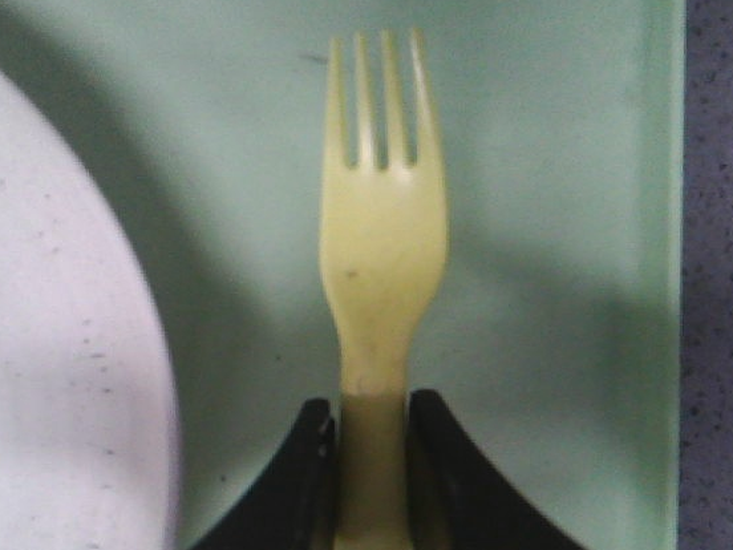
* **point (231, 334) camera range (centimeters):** 15
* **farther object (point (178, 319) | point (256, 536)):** point (178, 319)
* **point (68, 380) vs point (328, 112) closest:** point (328, 112)
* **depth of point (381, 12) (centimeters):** 15
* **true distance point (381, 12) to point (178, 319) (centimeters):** 8
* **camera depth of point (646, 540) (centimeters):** 16
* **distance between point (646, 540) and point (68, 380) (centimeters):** 14
